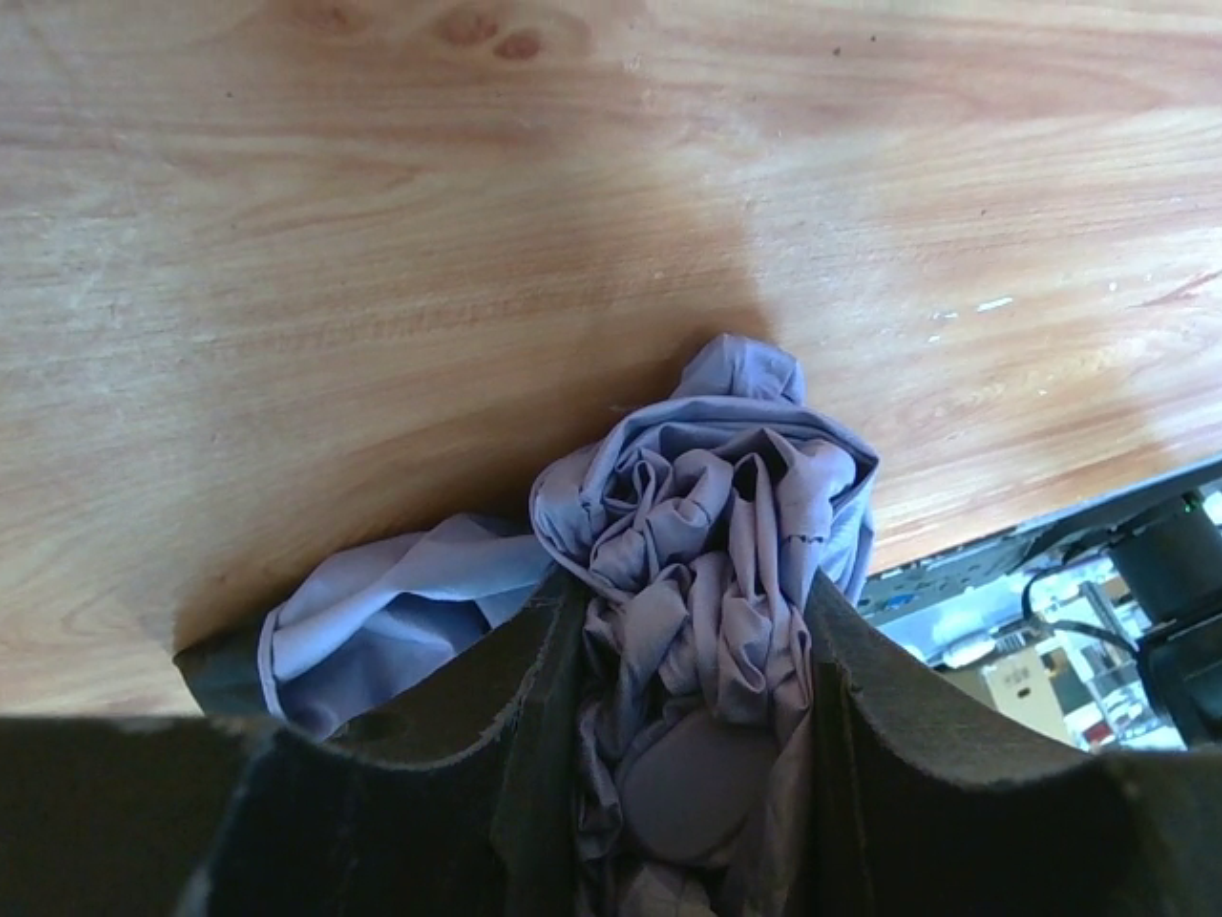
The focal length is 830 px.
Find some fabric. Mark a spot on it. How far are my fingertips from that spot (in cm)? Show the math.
Where the fingertips would meet: at (692, 563), depth ≈ 14.9 cm
Fabric: at (401, 600), depth ≈ 14.9 cm
Ahead = object depth − fingertip depth = 14.9 − 14.9 = 0.0 cm
Right of the fingertips ≈ -5.3 cm
Down from the fingertips ≈ 0.7 cm
Total distance = √(ahead² + right² + down²) = √(0.0² + (-5.3)² + 0.7²) = 5.3 cm
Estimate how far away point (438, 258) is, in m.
0.093
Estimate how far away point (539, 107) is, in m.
0.081
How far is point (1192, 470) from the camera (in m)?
0.499
